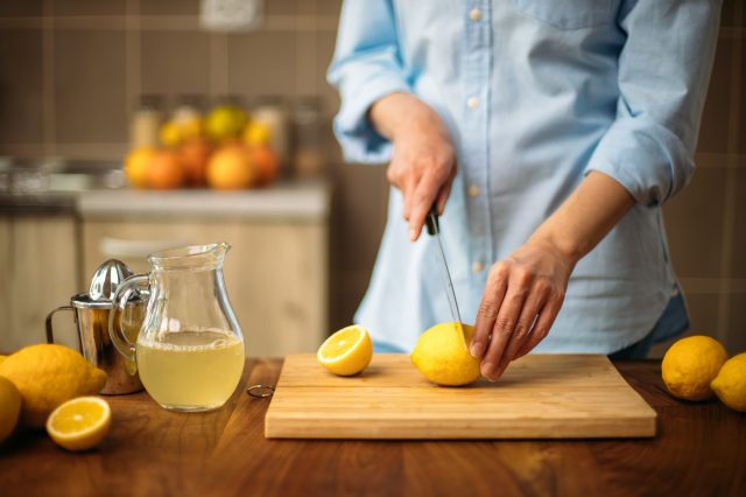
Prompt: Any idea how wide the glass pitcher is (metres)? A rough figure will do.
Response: Around 0.1 m, I'd say.

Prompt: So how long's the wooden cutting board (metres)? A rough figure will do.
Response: Around 0.3 m long.

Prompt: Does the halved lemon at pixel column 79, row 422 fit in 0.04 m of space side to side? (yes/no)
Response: no

